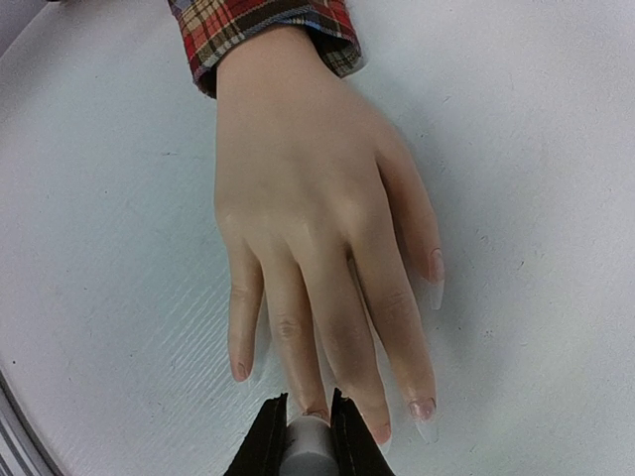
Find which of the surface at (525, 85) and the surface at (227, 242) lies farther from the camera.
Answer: The surface at (525, 85)
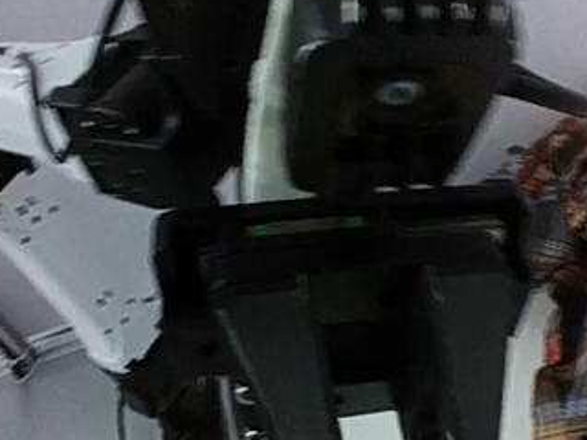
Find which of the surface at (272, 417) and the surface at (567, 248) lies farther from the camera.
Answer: The surface at (567, 248)
